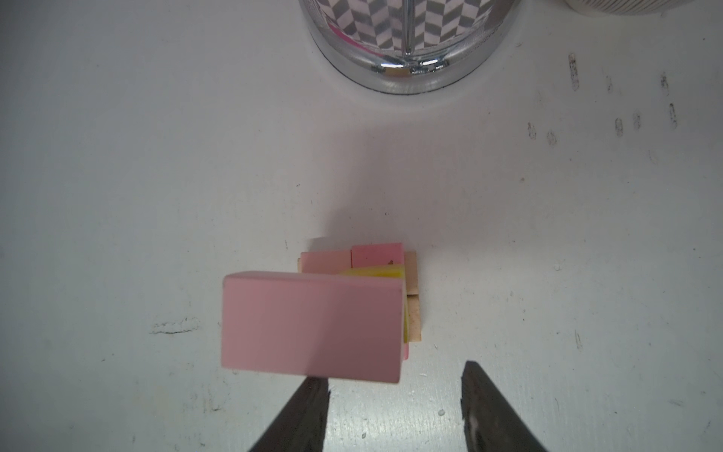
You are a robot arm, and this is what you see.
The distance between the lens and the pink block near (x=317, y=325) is 8.4 cm.
